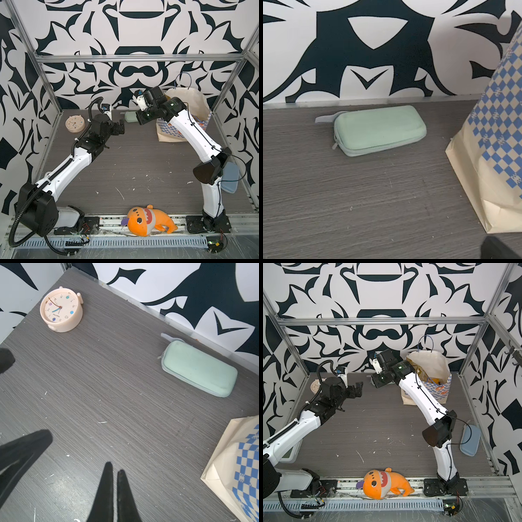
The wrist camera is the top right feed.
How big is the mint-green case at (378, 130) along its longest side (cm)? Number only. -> 17.7
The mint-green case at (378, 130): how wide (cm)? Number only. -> 7.9
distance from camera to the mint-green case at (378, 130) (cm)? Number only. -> 43.8
